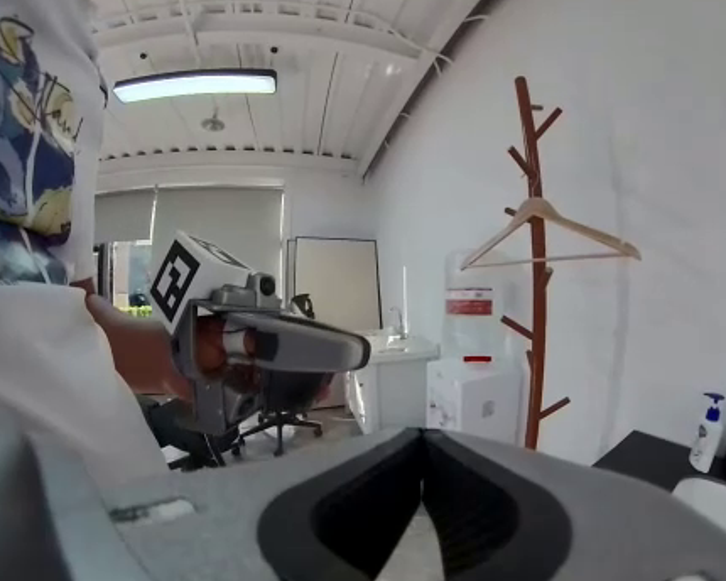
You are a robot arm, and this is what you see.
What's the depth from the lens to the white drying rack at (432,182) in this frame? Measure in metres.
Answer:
No white drying rack in this image
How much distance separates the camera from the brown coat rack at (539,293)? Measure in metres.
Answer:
0.49 metres
